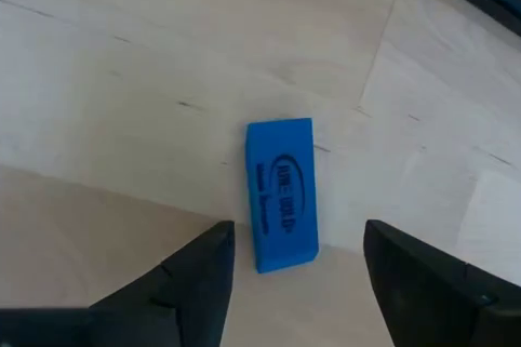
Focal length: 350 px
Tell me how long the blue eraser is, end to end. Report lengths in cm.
4.6
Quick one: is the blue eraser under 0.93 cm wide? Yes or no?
No
